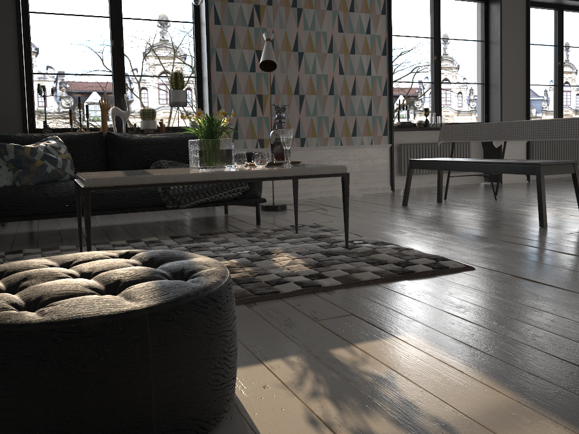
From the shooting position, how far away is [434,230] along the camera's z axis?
12.8ft

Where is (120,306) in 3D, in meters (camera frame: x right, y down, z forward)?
(-0.33, 0.18, 1.09)

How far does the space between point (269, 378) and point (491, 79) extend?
22.9 ft

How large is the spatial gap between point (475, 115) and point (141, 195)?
4685 cm

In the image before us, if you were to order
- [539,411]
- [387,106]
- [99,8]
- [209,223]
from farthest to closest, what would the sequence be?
[99,8] → [387,106] → [209,223] → [539,411]

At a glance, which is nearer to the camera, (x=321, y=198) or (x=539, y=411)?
(x=539, y=411)

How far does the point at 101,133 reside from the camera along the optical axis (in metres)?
4.37

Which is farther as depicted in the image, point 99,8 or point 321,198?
point 99,8

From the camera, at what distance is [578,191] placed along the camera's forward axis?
4.06 m

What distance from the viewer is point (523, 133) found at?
471 cm

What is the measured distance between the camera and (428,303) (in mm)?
2193

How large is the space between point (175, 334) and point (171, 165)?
3.28 m

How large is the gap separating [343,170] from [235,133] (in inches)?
118

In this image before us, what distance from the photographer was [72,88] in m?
33.4

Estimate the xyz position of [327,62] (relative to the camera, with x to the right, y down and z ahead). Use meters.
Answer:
(0.44, -1.80, 6.29)

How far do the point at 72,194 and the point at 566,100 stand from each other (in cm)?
5579

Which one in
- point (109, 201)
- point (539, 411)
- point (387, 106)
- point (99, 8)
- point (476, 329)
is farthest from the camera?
point (99, 8)

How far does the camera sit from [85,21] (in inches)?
1307

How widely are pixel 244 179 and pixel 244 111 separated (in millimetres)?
3196

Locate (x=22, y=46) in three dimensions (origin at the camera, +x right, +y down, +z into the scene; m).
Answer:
(-2.47, -1.58, 4.95)

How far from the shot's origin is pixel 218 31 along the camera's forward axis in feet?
18.8

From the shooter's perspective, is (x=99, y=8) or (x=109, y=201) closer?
(x=109, y=201)

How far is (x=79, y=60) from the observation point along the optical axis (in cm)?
3336
